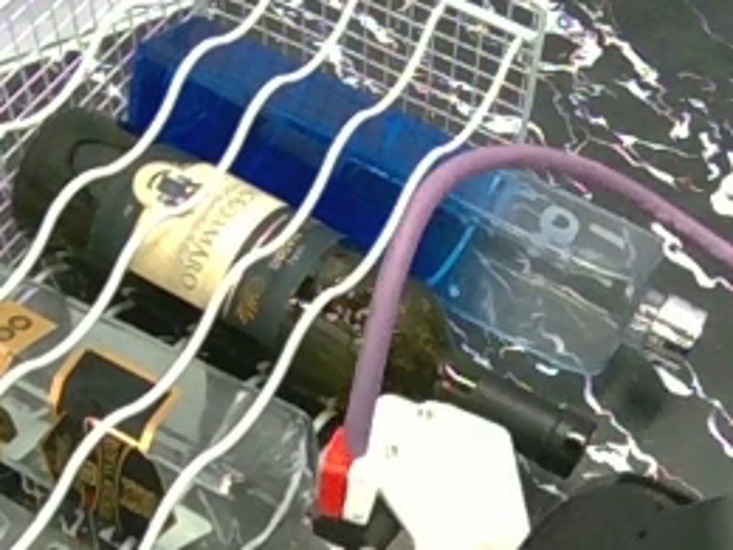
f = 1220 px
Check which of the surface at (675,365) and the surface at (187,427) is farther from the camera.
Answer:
the surface at (675,365)
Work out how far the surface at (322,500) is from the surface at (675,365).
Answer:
33 centimeters
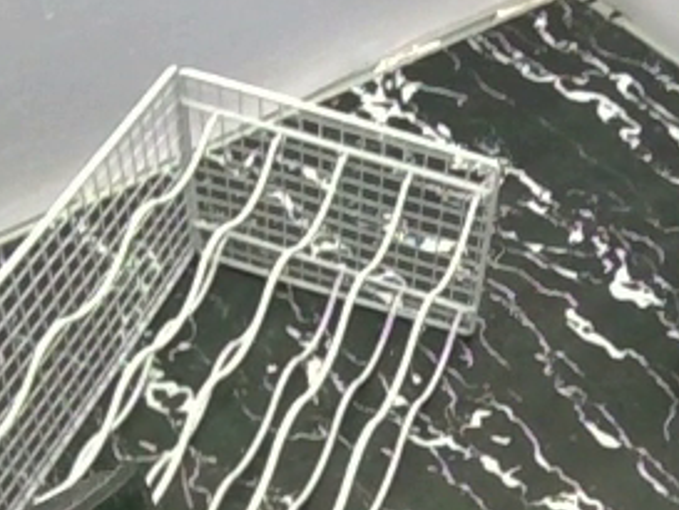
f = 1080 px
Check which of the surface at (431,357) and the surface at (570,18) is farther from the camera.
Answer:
the surface at (570,18)
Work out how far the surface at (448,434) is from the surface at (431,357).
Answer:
6 centimeters
